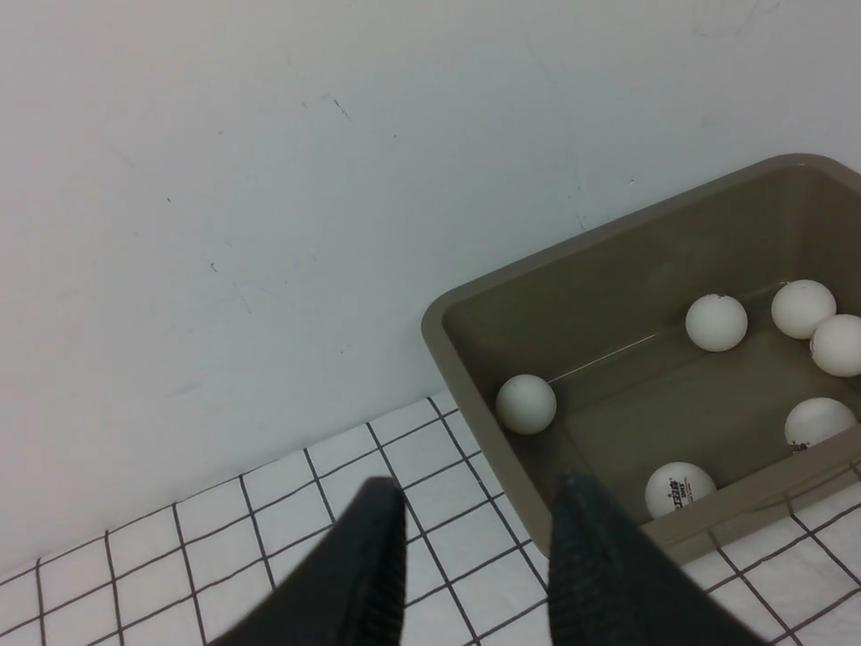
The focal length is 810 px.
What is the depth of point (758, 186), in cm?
55.3
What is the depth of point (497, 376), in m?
0.565
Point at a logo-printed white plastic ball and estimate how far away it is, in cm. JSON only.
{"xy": [678, 485], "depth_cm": 45.4}
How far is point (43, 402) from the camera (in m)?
0.492
